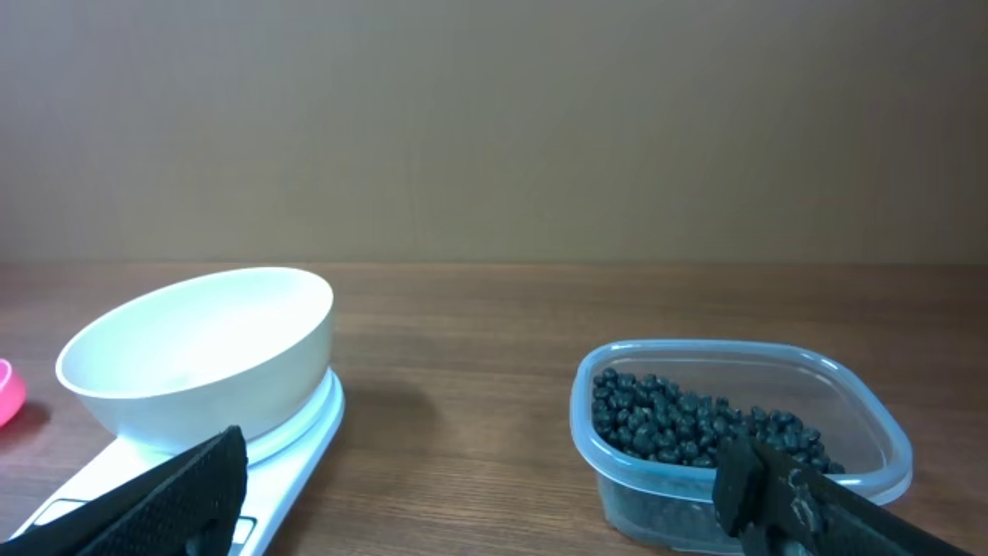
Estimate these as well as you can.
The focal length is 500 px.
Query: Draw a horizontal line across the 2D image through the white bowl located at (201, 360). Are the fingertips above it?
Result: no
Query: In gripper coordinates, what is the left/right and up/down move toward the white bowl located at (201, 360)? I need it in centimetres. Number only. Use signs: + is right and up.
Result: [-22.7, -15.0]
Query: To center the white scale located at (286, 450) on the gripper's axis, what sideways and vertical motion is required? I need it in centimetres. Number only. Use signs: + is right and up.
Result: [-13.4, -16.7]
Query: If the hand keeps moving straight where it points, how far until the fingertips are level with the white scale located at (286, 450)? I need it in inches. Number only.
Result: 7.0
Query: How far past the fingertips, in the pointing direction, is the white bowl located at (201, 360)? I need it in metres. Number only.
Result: 0.254
